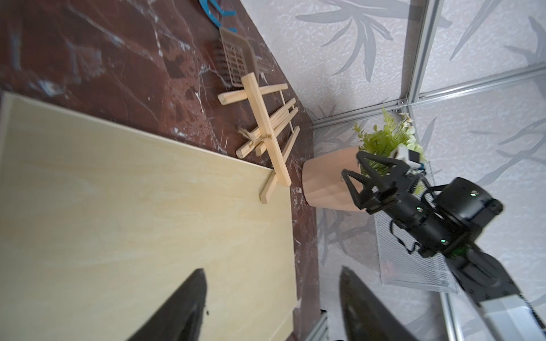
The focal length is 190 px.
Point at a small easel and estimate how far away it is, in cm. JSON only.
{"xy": [262, 136], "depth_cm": 38.8}
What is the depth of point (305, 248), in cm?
60.5
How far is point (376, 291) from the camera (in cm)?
66.1
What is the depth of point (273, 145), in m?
0.391
